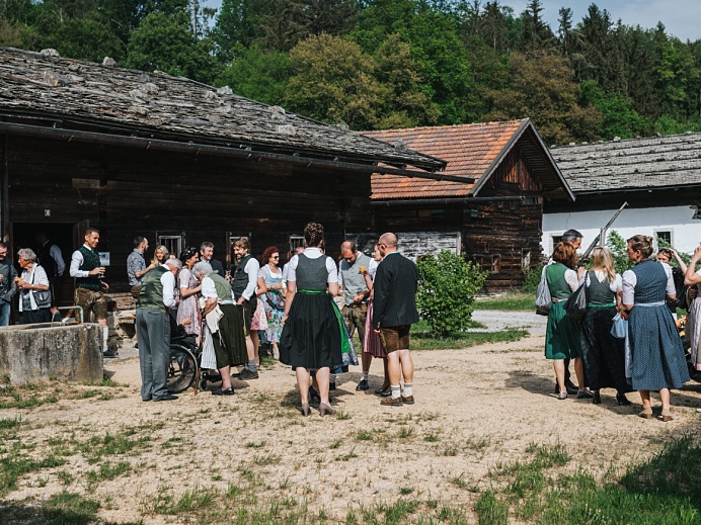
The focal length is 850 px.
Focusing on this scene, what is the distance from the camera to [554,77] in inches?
2213

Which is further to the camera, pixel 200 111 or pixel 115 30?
pixel 115 30

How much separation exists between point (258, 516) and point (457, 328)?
10560 mm

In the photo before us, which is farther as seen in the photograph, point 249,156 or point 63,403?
point 249,156

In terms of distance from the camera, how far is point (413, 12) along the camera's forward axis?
65706mm

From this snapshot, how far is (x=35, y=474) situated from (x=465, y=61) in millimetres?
58147

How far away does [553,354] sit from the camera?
30.9ft

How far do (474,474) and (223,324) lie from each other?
420 centimetres

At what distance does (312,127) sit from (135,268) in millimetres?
7673

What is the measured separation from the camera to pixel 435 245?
26.9 m

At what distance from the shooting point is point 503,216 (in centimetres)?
2870

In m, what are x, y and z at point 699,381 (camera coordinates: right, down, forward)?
(4.21, 1.44, 10.23)

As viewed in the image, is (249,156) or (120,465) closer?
(120,465)

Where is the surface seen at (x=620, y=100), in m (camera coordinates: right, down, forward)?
(20.87, -12.53, 65.25)

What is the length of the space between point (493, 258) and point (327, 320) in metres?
20.0

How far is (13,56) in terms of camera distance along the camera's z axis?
16928 mm

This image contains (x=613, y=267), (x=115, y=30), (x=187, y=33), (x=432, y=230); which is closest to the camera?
(x=613, y=267)

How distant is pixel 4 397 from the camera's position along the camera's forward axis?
9591mm

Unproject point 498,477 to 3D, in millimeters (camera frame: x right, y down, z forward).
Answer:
(1084, 1575, 6218)

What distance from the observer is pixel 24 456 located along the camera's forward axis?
7003 millimetres

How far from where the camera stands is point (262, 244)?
17.7 meters

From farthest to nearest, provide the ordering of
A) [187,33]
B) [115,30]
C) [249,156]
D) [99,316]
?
1. [115,30]
2. [187,33]
3. [249,156]
4. [99,316]

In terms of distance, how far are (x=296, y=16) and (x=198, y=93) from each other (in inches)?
2112
